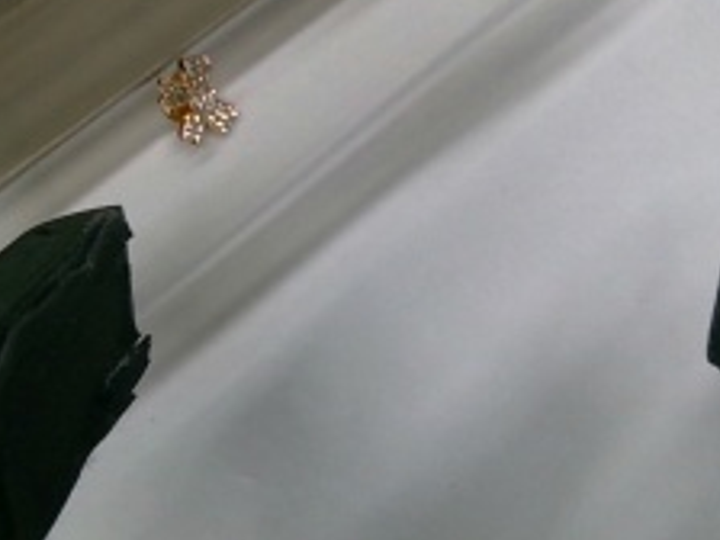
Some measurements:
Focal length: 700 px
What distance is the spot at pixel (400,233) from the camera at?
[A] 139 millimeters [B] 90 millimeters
A
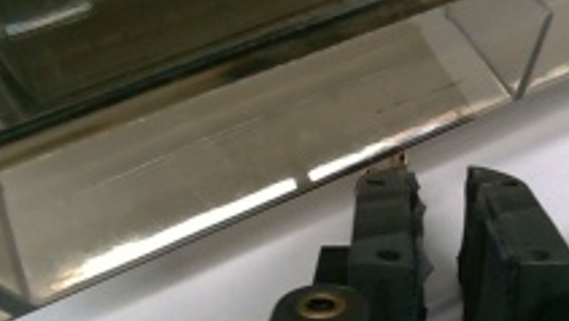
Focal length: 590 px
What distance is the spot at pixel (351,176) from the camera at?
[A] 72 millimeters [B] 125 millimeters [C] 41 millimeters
B
